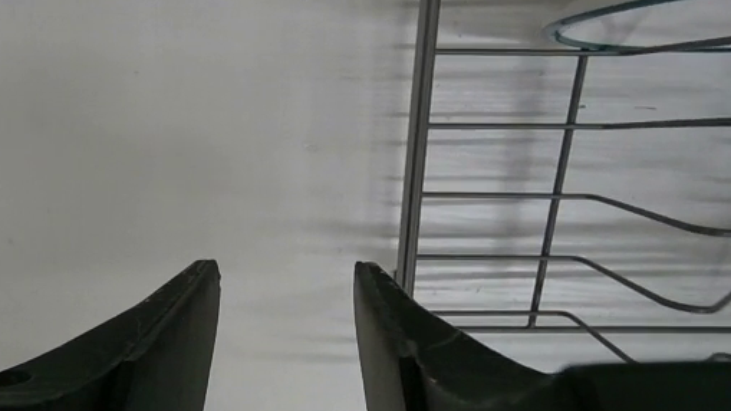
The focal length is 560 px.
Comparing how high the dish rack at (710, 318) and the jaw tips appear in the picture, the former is lower.
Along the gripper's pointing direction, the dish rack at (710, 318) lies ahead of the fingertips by 0.062 metres.
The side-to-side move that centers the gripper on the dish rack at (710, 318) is 0.227 metres right.
